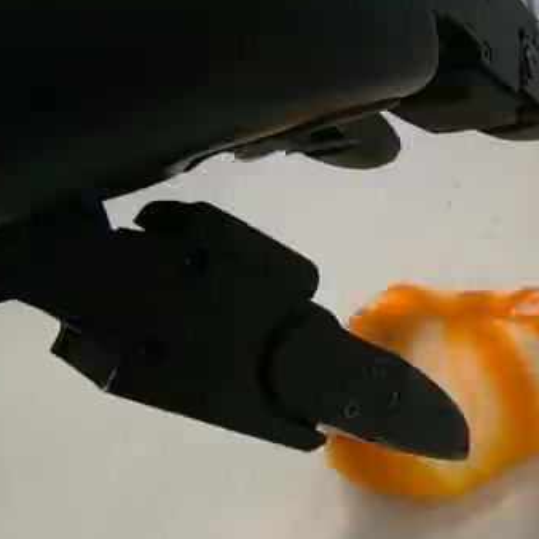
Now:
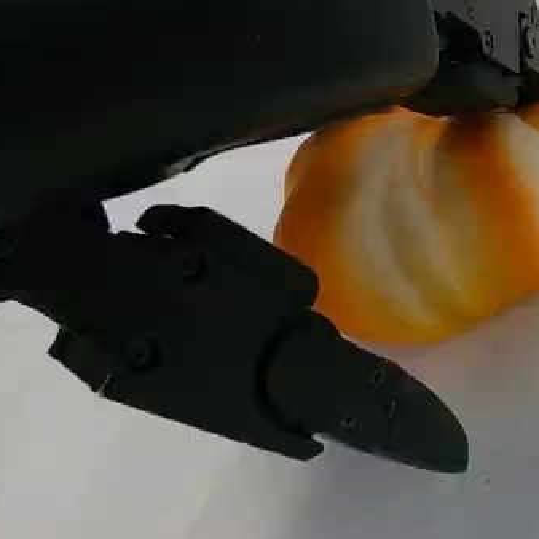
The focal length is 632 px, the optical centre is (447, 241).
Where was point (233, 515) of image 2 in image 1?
out of view
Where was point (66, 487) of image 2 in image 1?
out of view
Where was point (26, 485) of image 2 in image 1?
out of view
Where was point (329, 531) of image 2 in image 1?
out of view
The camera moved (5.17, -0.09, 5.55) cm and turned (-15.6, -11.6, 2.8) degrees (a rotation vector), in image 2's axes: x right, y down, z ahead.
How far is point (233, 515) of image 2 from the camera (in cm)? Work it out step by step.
Match in image 1: out of view, so can't triangulate
Depth ≈ 16.7 cm
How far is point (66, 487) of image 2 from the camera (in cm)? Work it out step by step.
Match in image 1: out of view, so can't triangulate
Depth ≈ 20.4 cm
